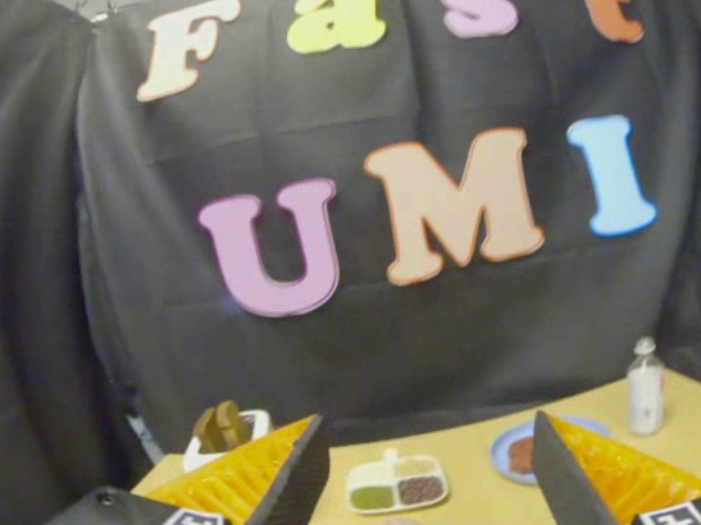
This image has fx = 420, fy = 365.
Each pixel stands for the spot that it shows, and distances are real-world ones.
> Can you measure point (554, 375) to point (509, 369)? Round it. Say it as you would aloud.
four inches
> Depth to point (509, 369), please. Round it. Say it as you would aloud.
thirty-four inches
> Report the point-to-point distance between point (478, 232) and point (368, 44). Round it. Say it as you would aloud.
twenty-one inches
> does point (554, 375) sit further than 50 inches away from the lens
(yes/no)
no
